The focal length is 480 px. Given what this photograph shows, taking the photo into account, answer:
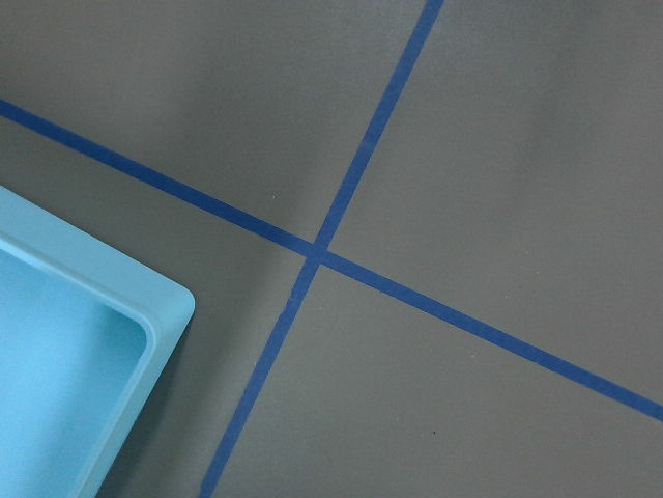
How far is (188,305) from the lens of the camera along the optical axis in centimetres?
30.4

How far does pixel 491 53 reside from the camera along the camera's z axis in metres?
0.317

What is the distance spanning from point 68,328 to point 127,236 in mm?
75

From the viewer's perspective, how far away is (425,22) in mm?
317

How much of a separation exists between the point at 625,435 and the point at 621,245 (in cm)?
13.3

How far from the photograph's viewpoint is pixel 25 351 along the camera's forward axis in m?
0.328

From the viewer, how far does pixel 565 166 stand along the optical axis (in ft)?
1.053

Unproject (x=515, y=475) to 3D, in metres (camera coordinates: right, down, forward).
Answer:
(0.128, 0.160, 0.334)

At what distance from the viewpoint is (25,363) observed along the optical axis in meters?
0.328

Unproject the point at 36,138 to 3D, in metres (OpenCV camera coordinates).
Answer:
(-0.200, -0.074, 0.323)

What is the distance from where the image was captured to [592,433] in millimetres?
332

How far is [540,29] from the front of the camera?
1.037 ft

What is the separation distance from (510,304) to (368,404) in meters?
0.119

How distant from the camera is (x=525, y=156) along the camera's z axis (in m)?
0.321

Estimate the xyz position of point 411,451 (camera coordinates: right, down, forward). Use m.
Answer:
(0.056, 0.143, 0.334)

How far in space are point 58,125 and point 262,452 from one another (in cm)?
26.5

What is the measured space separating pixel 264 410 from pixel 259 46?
248mm

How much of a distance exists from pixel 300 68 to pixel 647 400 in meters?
0.330
